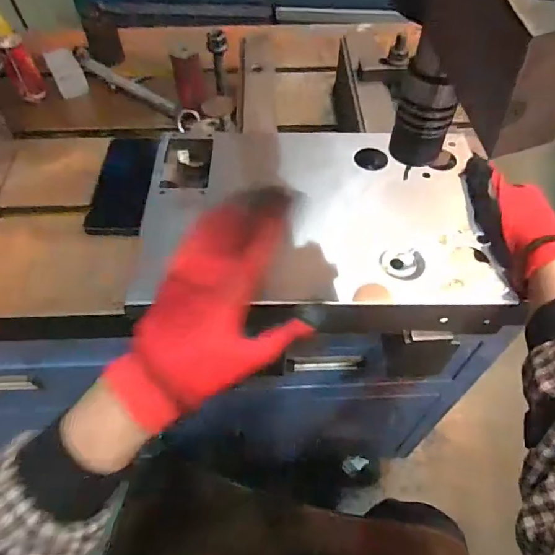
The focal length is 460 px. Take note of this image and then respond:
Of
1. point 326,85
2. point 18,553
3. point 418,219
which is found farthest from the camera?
point 326,85

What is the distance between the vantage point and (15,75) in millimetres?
660

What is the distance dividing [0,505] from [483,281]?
1.158 feet

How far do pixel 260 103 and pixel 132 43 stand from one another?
13.12 inches

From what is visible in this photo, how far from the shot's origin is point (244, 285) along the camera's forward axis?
278 millimetres

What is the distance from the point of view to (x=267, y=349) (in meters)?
0.283

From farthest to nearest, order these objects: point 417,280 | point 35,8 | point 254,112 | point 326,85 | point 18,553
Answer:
point 35,8, point 326,85, point 254,112, point 417,280, point 18,553

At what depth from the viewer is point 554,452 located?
0.251 meters

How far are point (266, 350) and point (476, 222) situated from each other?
23.2 cm

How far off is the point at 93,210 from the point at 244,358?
14.25 inches

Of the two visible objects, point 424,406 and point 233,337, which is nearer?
point 233,337

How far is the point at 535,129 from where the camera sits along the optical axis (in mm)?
148

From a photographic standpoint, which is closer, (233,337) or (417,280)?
(233,337)

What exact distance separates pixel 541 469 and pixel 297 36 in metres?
0.798

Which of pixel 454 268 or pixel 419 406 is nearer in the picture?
pixel 454 268

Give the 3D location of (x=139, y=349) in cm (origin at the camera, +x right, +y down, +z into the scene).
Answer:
(-8.4, 4.4, 27.9)

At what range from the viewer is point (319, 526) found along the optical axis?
0.618 m

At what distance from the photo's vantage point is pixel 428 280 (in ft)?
1.189

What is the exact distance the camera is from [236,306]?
0.906 feet

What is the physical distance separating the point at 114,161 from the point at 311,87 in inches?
12.80

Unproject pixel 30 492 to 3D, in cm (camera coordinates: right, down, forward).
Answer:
(-14.3, 12.4, 26.4)

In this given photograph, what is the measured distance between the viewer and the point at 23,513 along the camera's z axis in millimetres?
253

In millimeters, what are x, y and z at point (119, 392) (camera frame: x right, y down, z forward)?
(-95, 69, 274)
